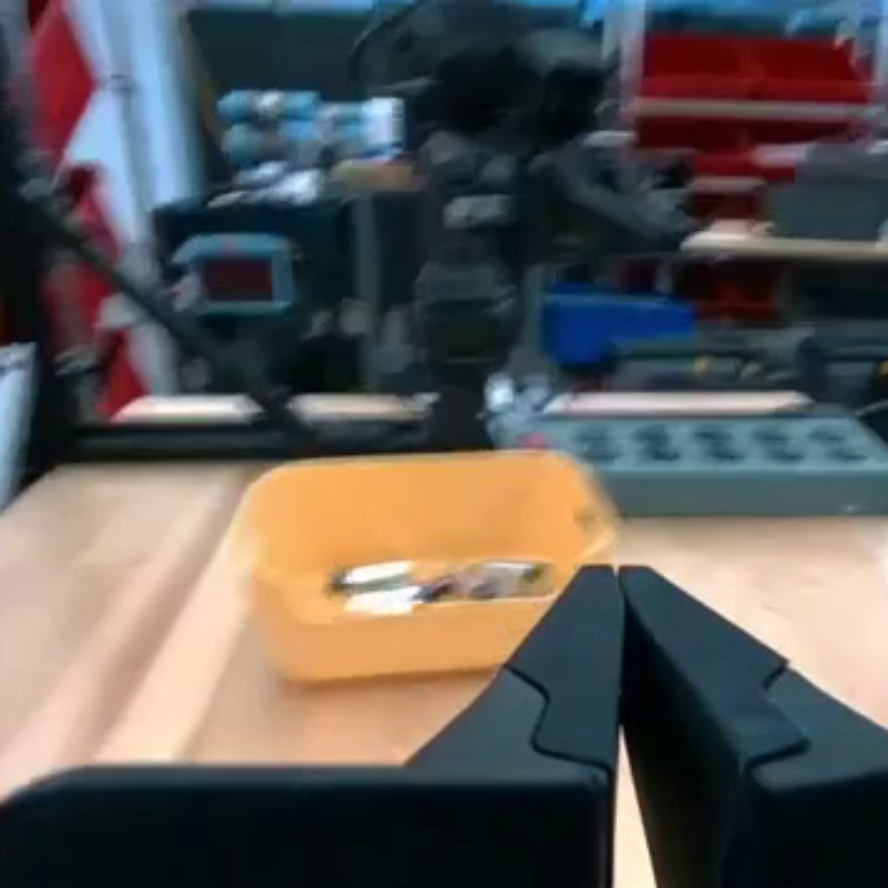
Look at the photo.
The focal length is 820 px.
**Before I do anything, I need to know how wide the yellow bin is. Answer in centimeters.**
19.9 cm

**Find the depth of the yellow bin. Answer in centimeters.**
Roughly 43.6 cm from the viewpoint.

